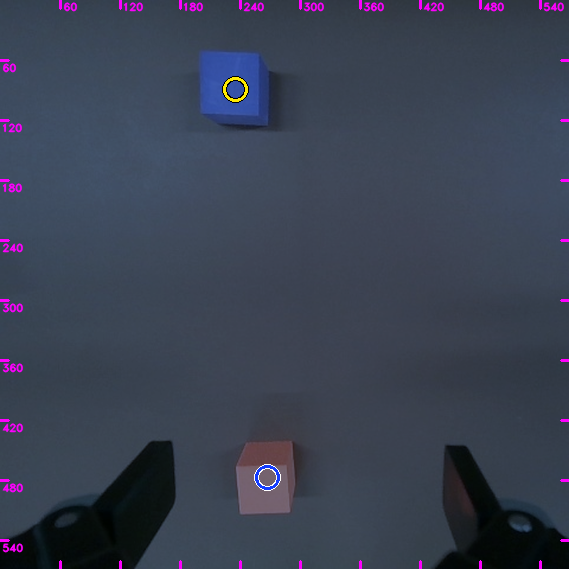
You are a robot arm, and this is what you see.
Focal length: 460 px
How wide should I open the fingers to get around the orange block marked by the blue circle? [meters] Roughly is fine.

0.07

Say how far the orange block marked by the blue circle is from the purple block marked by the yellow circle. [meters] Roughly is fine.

0.43

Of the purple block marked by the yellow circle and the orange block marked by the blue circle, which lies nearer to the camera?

purple block

